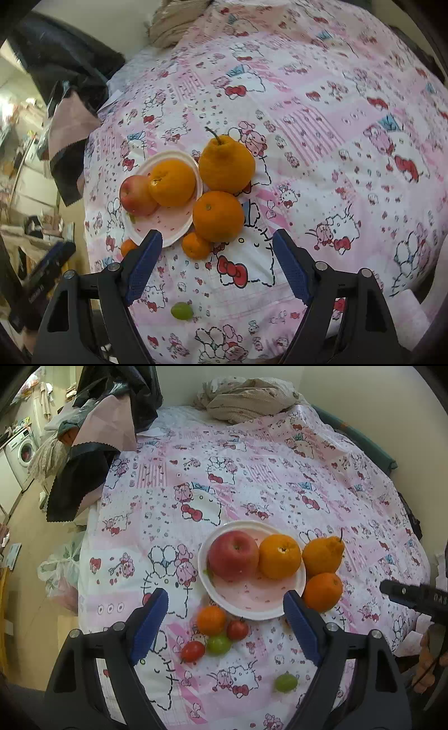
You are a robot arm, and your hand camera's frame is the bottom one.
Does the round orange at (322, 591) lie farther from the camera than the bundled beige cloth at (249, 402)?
no
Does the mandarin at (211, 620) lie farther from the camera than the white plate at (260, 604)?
no
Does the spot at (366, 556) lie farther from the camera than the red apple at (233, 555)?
yes
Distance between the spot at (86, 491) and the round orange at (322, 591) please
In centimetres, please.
56.6 centimetres
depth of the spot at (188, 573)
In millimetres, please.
285 millimetres
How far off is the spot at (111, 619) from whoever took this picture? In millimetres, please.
214 millimetres
